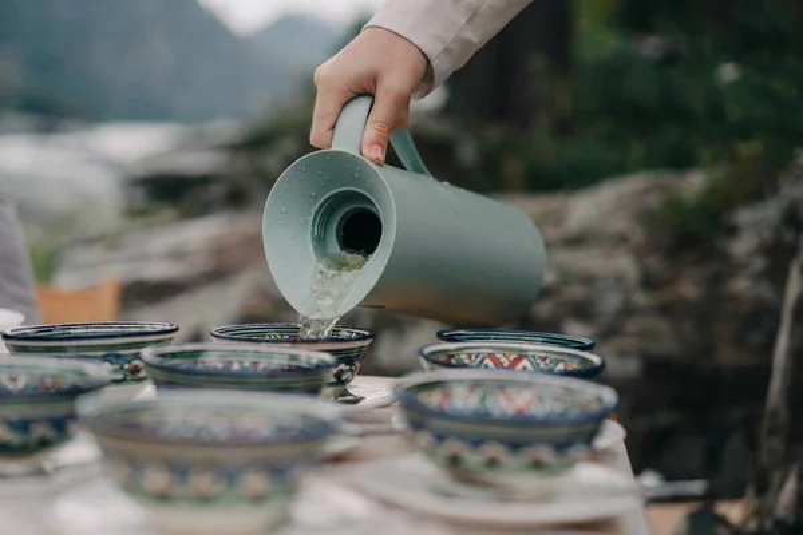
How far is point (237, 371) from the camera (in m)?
0.835
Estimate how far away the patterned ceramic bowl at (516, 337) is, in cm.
104.9
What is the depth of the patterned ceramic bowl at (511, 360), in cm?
94.5
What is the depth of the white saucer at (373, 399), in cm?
106.5
